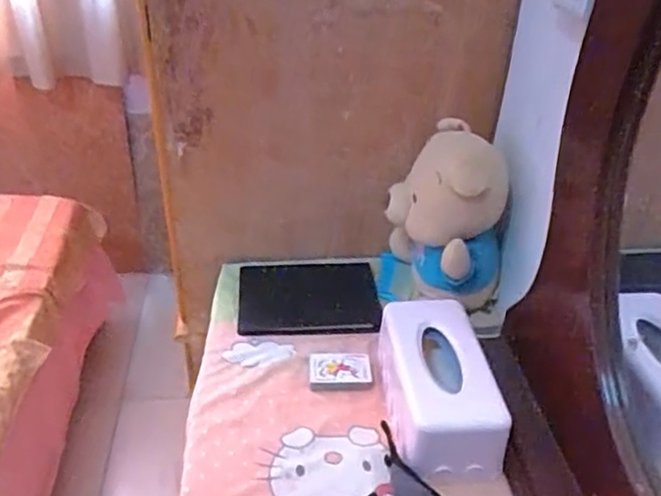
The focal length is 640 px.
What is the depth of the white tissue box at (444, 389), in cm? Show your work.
Opposite edges: (433, 299), (456, 477)
Actual size ≈ 24.7 cm
Apparent size = sqrt((456 - 433)^2 + (477 - 299)^2) = 179 px
Distance from the camera = focal length * actual size / apparent size = 640 * 24.7 / 179 = 88.3 cm
